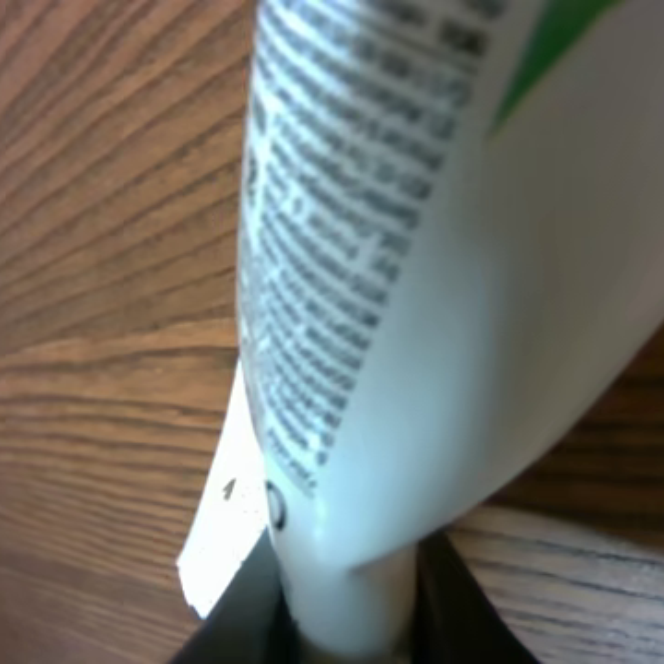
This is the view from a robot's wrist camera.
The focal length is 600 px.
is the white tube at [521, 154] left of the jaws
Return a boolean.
False
